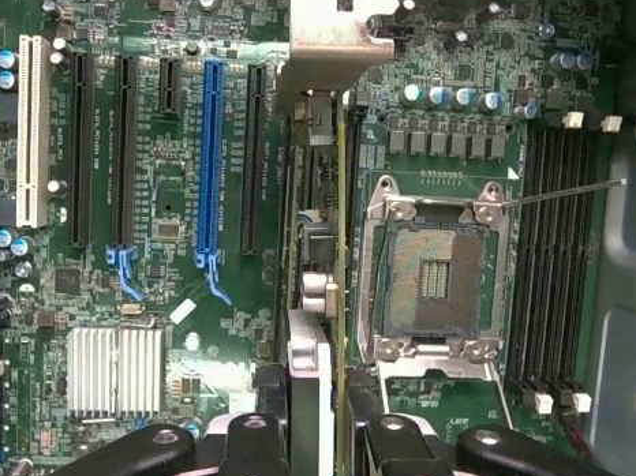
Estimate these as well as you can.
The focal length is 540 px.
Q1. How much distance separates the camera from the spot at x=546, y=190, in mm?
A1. 282 mm

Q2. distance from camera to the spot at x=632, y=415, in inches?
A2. 10.7 in

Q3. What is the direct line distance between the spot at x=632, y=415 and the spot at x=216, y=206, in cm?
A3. 22.6 cm

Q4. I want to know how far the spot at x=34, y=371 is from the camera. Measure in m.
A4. 0.255 m

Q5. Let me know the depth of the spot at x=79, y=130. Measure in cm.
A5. 24.0 cm

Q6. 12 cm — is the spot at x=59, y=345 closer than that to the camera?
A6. nope

